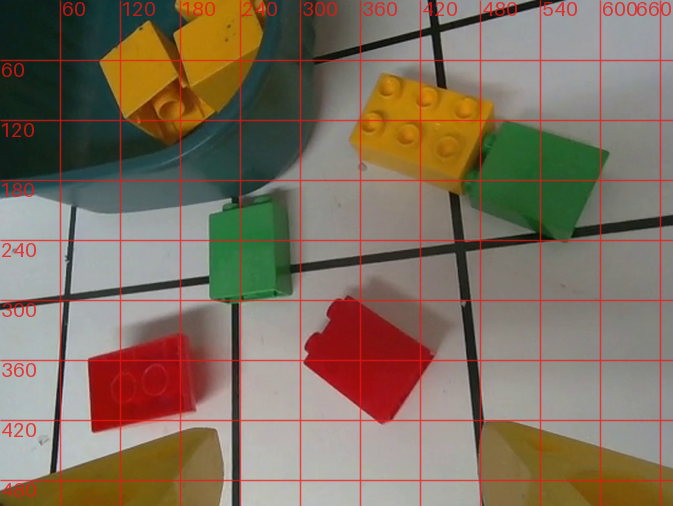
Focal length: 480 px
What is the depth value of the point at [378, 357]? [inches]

6.9

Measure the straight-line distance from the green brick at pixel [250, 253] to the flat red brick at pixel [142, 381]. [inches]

2.7

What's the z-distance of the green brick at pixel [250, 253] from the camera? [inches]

8.0

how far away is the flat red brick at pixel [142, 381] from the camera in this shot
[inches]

7.8

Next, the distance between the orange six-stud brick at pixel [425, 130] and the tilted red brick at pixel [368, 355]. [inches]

3.4

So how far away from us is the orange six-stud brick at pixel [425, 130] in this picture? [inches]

7.3

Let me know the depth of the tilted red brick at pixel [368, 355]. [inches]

6.9

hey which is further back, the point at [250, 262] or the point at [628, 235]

point at [250, 262]

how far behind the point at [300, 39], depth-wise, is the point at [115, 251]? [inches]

2.0

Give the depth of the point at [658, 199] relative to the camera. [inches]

6.8

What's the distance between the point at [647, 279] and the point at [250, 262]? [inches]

5.8

